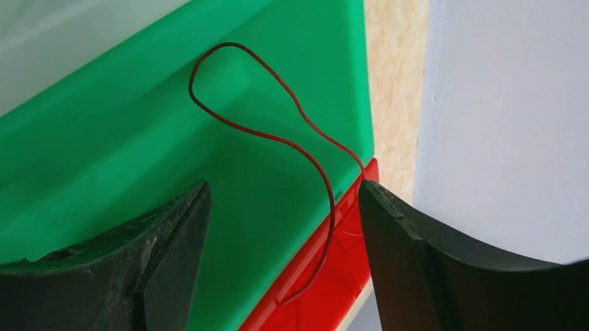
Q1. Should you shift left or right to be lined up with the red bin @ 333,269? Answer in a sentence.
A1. Relative to the end effector, the red bin @ 333,269 falls on the right.

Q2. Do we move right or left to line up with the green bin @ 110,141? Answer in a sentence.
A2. Compared with the jaws, the green bin @ 110,141 is off to the left.

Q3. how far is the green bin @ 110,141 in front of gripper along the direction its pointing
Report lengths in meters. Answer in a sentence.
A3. Measured along the approach axis, the fingertips are short of the green bin @ 110,141 by 0.020 m.

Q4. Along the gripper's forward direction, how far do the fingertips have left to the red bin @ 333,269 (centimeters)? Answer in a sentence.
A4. Ignoring sideways offset, the red bin @ 333,269 is ahead of the fingertips along the gripper's axis by 1.6 cm.

